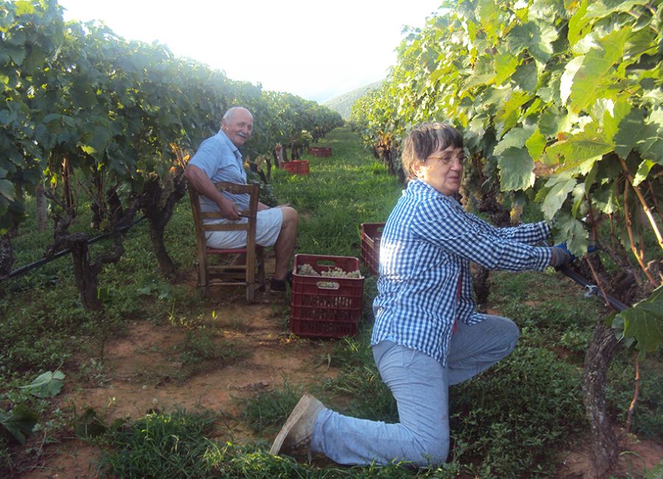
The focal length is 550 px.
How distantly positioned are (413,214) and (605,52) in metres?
1.10

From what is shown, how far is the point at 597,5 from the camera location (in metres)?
1.53

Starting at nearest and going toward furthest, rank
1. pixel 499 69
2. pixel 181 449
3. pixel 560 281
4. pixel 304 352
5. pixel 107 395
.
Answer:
pixel 499 69, pixel 181 449, pixel 107 395, pixel 304 352, pixel 560 281

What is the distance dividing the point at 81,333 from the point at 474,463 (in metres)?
2.75

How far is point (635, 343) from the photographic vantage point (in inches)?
89.3

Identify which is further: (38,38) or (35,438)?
(38,38)

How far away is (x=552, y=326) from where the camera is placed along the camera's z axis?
3795 mm

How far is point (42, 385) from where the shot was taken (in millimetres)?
2928

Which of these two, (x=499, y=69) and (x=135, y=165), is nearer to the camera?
(x=499, y=69)

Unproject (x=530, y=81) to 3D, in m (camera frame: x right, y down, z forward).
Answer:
(0.71, -0.56, 1.96)

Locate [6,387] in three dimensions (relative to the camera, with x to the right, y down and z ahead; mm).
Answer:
(-1776, 807, 3016)

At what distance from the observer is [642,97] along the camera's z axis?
1474mm

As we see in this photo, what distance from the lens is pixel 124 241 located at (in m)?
6.20

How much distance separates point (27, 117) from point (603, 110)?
2.85 metres

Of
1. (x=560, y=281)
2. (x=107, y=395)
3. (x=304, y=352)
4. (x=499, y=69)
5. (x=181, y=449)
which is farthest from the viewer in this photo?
(x=560, y=281)

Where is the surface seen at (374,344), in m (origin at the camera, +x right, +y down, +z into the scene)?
(0.19, 0.47, 2.48)

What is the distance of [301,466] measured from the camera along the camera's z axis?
2318 mm

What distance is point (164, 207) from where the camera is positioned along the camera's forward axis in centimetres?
519

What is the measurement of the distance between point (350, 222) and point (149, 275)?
8.63 feet

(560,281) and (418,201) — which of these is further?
(560,281)

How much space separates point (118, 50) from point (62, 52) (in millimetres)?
778

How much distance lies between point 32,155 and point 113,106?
127 cm

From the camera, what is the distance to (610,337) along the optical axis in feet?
7.19
